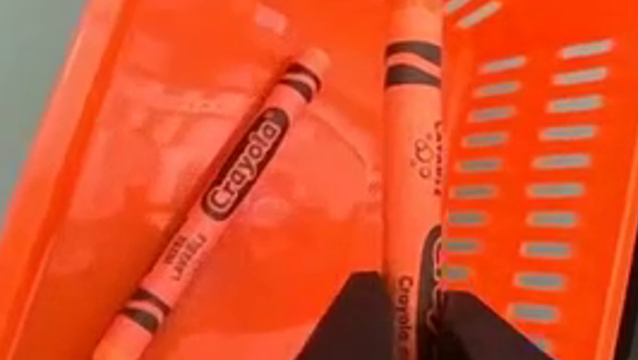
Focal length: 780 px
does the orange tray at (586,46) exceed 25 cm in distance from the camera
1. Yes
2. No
2
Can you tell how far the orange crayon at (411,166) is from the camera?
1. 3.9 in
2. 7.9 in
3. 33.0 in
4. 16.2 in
1
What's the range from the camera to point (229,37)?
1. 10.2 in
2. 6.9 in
2
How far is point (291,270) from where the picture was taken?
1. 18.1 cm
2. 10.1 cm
1
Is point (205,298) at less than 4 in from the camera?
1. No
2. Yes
1
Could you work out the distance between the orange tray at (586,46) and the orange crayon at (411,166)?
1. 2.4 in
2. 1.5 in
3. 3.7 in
3
